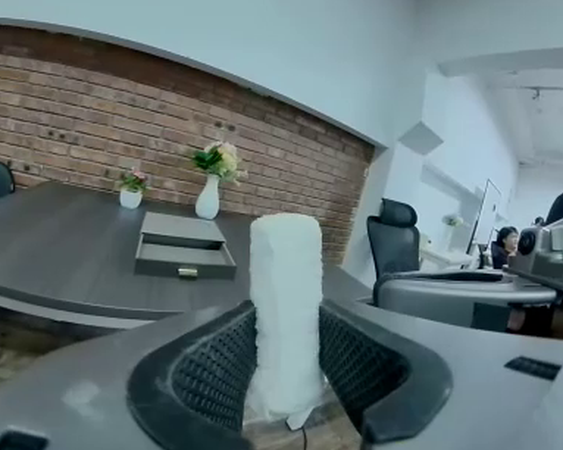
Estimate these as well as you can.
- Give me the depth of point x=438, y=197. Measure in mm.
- I'd say 2215 mm.
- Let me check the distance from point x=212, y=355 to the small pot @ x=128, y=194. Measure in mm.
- Looks like 909 mm.
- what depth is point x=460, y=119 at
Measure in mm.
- It's roughly 1883 mm from the lens.
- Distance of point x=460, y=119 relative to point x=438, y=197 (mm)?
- Best guess: 923 mm.
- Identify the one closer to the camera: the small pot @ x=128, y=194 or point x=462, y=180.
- That's the small pot @ x=128, y=194.
